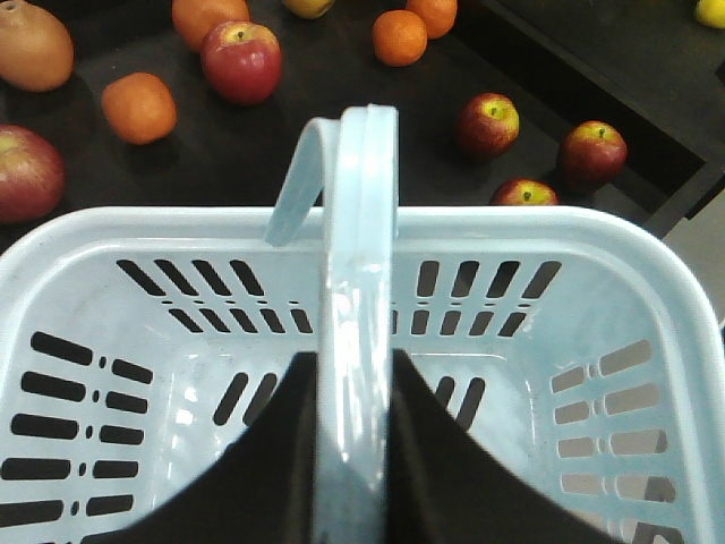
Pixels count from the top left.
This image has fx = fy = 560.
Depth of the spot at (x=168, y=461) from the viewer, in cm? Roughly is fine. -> 32
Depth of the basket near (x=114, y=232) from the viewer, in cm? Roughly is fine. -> 24
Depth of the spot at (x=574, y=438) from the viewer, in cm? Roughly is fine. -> 29
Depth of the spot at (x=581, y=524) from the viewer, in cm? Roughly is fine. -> 6
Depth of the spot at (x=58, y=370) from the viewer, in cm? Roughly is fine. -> 25
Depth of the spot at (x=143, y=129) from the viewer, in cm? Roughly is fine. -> 59
